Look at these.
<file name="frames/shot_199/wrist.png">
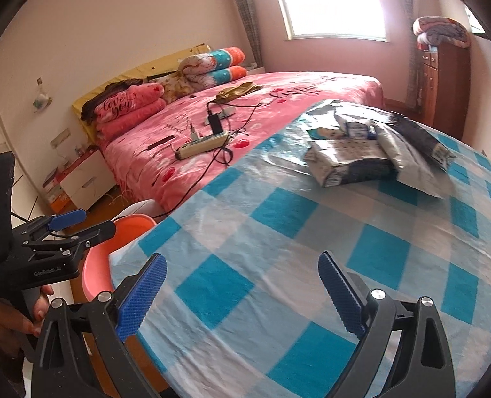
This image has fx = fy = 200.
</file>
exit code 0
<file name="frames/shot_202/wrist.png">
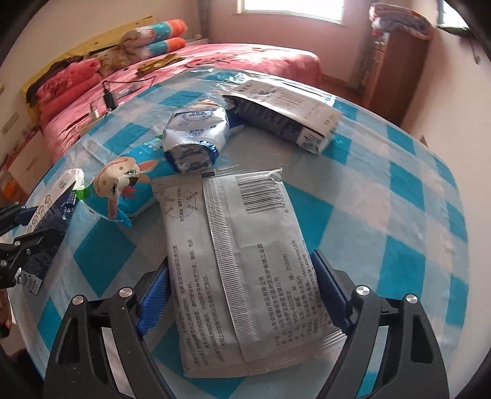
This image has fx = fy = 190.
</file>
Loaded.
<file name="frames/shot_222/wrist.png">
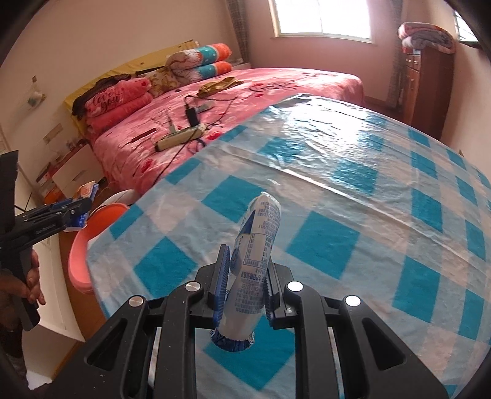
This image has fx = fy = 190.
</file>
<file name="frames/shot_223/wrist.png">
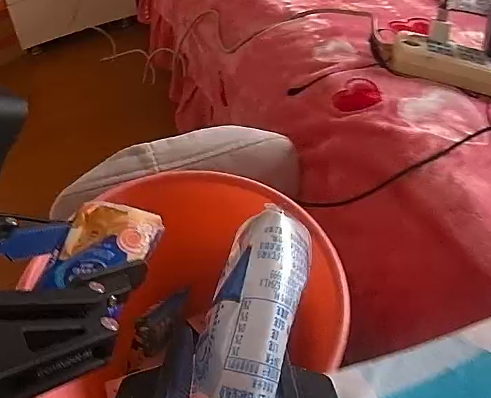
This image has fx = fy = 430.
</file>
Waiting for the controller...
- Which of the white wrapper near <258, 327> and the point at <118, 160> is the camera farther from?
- The point at <118, 160>
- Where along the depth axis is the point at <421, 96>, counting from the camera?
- 42.5 centimetres
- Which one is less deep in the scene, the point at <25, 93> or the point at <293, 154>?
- The point at <293, 154>
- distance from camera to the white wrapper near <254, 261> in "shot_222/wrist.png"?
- 9.2 centimetres
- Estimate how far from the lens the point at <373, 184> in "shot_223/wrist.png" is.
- 37.3 centimetres
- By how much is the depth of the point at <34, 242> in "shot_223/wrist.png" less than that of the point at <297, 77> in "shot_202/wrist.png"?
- 71.0 centimetres
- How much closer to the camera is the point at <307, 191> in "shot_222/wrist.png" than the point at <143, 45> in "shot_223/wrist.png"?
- 131.1 centimetres
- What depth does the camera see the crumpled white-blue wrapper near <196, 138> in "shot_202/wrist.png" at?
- 12.7 centimetres
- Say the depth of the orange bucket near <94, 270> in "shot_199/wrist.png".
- 32.0 centimetres
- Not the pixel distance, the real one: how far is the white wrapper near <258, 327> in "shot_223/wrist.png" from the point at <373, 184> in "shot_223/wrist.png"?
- 30.2 centimetres
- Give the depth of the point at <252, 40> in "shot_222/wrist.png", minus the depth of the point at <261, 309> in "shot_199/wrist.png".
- 203.1 centimetres
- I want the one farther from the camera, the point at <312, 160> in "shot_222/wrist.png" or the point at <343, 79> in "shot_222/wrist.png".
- The point at <343, 79> in "shot_222/wrist.png"
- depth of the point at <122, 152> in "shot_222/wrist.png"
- 70.2 centimetres
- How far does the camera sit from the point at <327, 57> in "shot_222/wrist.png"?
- 179.9 centimetres
